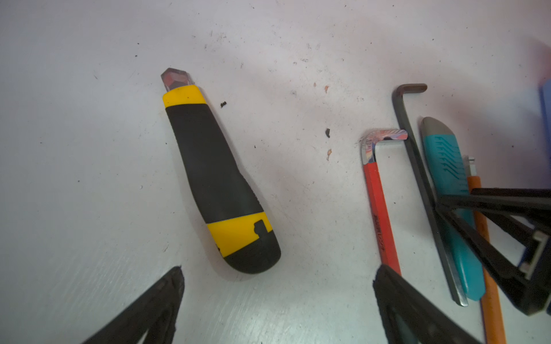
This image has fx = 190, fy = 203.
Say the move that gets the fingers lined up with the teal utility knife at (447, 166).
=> right 0.165 m, up 0.007 m
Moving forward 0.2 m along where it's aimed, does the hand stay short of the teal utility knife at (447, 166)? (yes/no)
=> no
